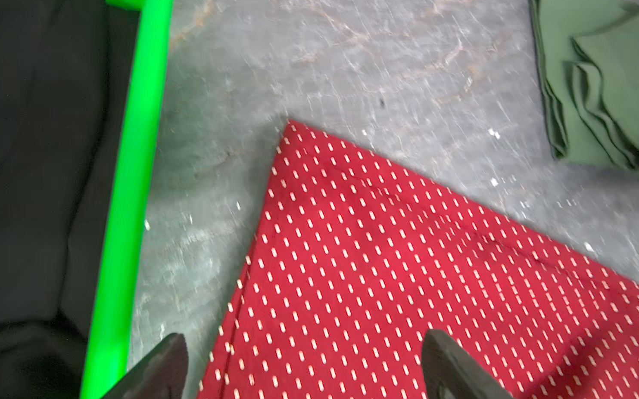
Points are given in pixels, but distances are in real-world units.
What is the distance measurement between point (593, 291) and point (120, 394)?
38.8 cm

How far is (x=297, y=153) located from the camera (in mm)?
249

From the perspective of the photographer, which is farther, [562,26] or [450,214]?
[562,26]

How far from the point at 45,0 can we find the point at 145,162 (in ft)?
0.558

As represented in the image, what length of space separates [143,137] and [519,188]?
35.1 cm

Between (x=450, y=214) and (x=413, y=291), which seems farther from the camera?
(x=450, y=214)

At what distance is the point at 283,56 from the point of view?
288mm

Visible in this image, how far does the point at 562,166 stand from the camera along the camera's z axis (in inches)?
13.28

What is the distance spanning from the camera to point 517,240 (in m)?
0.289

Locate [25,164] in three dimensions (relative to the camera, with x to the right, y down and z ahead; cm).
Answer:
(-20.8, -2.3, 19.3)

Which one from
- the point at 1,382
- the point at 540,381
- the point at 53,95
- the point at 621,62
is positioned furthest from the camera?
the point at 621,62

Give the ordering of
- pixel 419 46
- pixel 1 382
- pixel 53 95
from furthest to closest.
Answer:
pixel 419 46 > pixel 53 95 > pixel 1 382

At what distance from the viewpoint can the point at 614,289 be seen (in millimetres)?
300

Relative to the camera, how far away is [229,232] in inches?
9.62

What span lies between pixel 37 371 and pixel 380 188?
0.270 m

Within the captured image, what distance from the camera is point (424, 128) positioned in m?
0.308

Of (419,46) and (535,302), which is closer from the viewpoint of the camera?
(535,302)

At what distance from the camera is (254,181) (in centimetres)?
25.7

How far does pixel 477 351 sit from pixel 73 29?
39.7 centimetres

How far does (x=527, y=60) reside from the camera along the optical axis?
0.358 m

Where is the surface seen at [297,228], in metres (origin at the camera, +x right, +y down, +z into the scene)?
(-0.019, 0.021, 0.235)

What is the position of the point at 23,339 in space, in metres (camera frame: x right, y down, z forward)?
(-0.188, 0.084, 0.177)

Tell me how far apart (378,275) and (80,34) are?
0.288m
